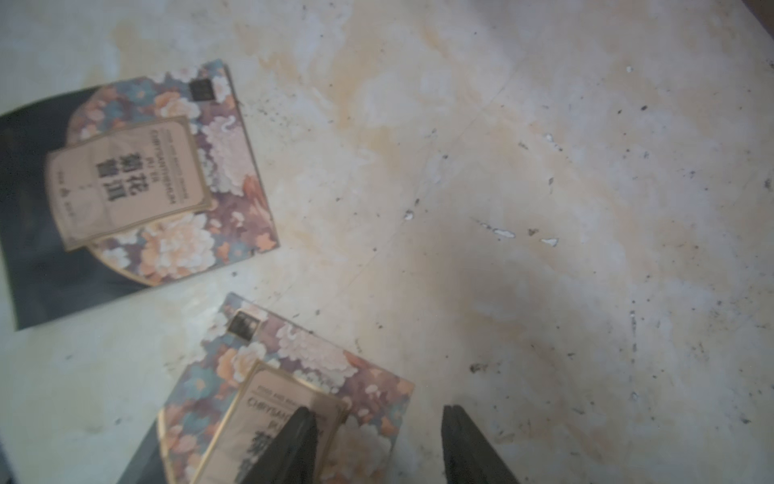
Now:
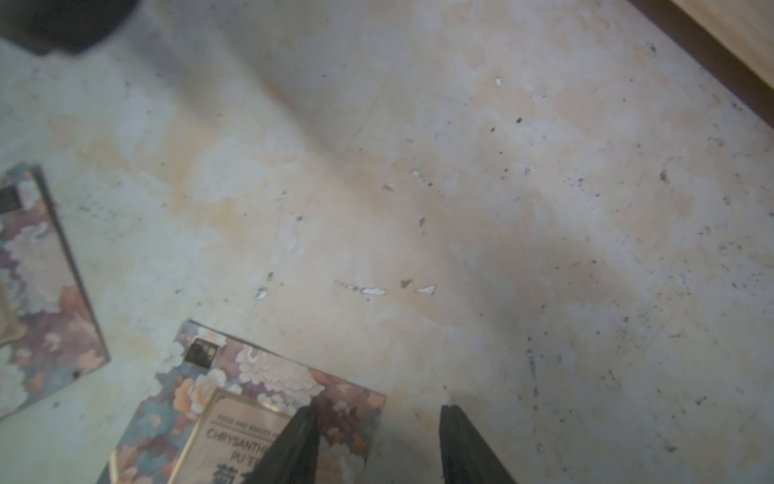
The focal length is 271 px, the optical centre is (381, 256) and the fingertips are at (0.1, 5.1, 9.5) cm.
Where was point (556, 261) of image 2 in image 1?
[663, 240]
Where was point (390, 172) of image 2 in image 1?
[526, 132]
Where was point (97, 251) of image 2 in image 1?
[272, 150]
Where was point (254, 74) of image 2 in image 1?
[414, 19]
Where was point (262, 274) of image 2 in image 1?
[410, 199]
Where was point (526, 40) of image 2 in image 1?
[658, 37]
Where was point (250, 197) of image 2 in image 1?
[404, 129]
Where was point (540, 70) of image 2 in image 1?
[667, 66]
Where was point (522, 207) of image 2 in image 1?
[639, 187]
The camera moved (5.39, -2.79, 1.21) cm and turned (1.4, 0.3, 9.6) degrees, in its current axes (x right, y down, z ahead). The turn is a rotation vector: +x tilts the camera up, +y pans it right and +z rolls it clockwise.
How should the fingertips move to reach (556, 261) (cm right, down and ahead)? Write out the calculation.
Same point in image 1: (663, 240)
Lens distortion: small
Corrected for the turn = (663, 240) rotated by (-1.4, -0.3, -9.6) degrees = (653, 200)
Disparity in x = 653 - 556 = 97 px
Pixels from centre = 653 - 381 = 272 px
Depth = (focal length × move right - pixels from centre × move ahead) / disparity = (271 × 5.39 - 272 × 1.21) / 97 = (1460.69 - 329.12) / 97 = 1131.57 / 97 = 11.7 cm
Right of the camera = (x - centre x) × depth / focal length = (556 - 381) × 11.7 / 271 = 7.6 cm
Down from the camera = (y - centre y) × depth / focal length = (261 - 256) × 11.7 / 271 = 0.2 cm
Offset = (right, down, depth) - fingertips = (7.6, 0.2, 11.7) - (0.1, 5.1, 9.5) = (7.5, -4.9, 2.2) cm
Between the fingers? no
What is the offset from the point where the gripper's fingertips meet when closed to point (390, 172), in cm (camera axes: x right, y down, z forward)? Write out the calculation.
Same point in image 1: (526, 132)
Lens distortion: small
Corrected for the turn = (526, 132) rotated by (-1.4, -0.3, -9.6) degrees = (501, 118)
Disparity in x = 501 - 390 = 111 px
Pixels from centre = 501 - 381 = 120 px
Depth = (focal length × move right - pixels from centre × move ahead) / disparity = (271 × 5.39 - 120 × 1.21) / 111 = (1460.69 - 145.2) / 111 = 1315.49 / 111 = 11.9 cm
Right of the camera ≈ 0.4 cm
Down from the camera ≈ -3.4 cm
Offset = (right, down, depth) - fingertips = (0.4, -3.4, 11.9) - (0.1, 5.1, 9.5) = (0.3, -8.5, 2.4) cm
Between the fingers? no
